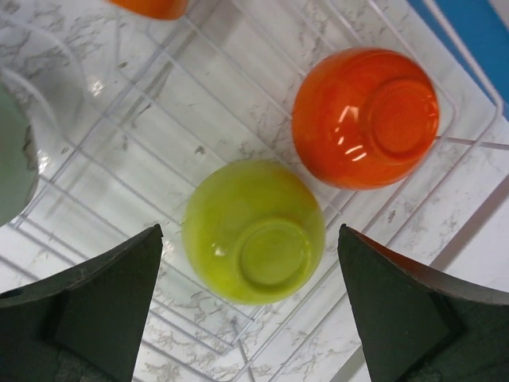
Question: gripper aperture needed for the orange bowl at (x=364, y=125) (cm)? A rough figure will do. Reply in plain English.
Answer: 10 cm wide.

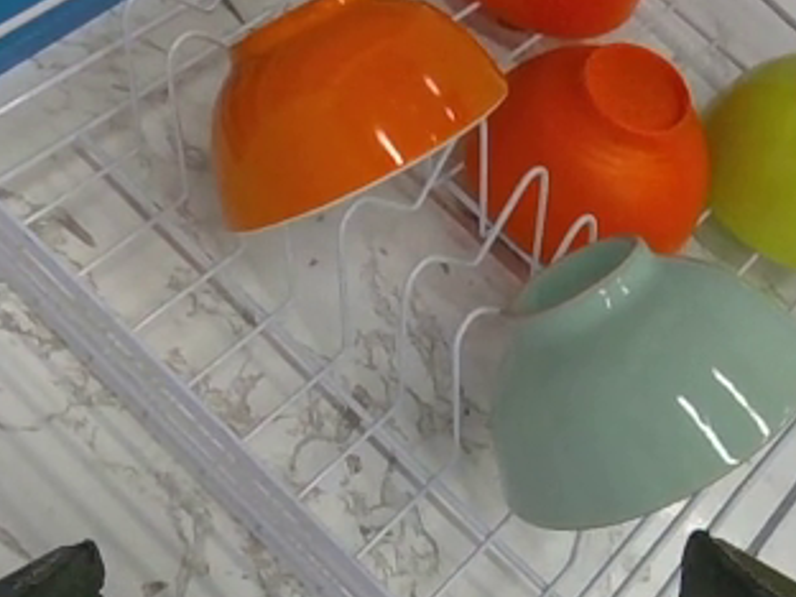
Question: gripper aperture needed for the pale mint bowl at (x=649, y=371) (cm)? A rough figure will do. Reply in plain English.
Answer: 10 cm wide.

